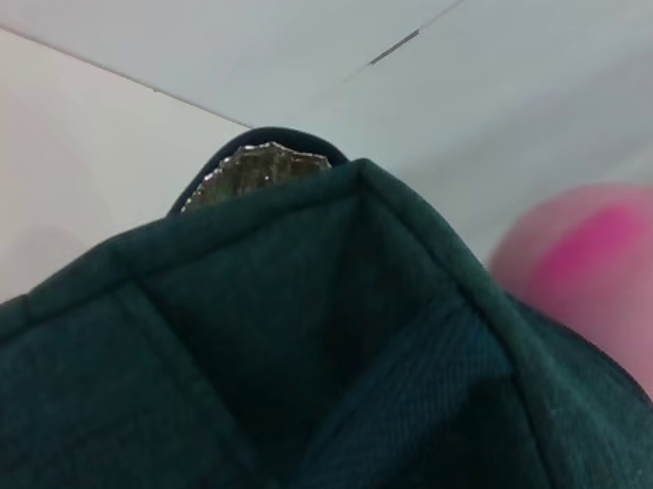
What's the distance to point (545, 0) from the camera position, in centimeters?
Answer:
64.3 cm.
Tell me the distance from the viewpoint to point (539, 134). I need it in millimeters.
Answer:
923 mm.
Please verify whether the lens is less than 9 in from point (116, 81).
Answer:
Nope.
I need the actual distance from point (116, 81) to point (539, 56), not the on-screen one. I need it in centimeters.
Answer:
37.0 cm.
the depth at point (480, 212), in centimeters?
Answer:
111.8 cm.
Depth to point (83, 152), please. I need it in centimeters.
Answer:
45.9 cm.
